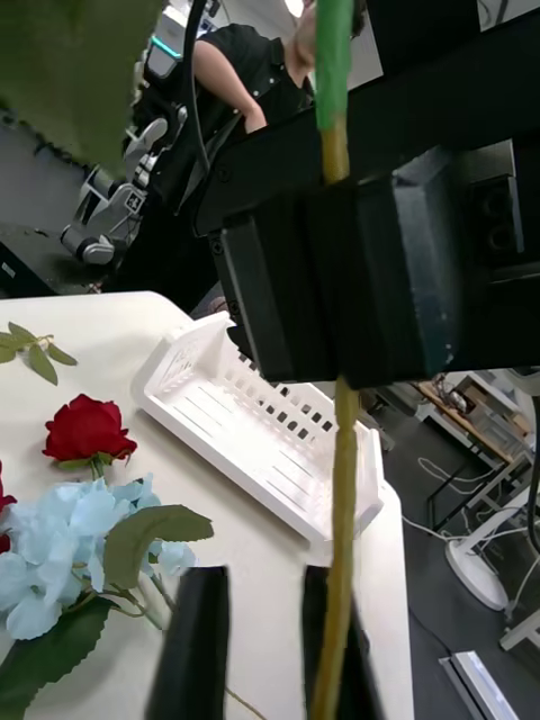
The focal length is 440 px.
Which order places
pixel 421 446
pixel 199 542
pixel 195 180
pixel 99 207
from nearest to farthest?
pixel 199 542 < pixel 195 180 < pixel 99 207 < pixel 421 446

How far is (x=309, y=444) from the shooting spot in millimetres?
827

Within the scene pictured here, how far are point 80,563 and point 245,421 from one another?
506 mm

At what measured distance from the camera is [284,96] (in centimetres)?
147.4

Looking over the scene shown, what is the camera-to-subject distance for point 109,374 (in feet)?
2.101

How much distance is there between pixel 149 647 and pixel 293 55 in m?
1.636

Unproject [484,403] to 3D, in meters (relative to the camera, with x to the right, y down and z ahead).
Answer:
(1.612, 0.320, 3.270)

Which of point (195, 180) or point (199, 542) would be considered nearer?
point (199, 542)

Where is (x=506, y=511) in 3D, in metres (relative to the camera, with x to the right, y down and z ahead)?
(1.516, 0.959, 2.774)

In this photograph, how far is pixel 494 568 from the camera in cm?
297.2

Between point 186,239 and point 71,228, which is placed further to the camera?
point 71,228

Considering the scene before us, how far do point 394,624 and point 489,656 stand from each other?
6.976 ft

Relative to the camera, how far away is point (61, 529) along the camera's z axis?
29.5cm

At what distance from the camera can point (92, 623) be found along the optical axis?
11.84 inches

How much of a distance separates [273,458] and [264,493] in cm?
16.2

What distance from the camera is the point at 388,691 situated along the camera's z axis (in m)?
0.482

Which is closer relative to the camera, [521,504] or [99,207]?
[99,207]

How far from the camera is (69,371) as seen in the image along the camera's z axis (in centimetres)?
58.6

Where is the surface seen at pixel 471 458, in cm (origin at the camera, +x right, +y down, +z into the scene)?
(201.0, 96.7, 432.2)

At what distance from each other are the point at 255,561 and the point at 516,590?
10.287ft

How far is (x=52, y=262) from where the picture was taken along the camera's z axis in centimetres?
217.0

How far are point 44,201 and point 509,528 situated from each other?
406.2 cm

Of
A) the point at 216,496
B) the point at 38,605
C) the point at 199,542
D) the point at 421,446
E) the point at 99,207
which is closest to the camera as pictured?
the point at 38,605
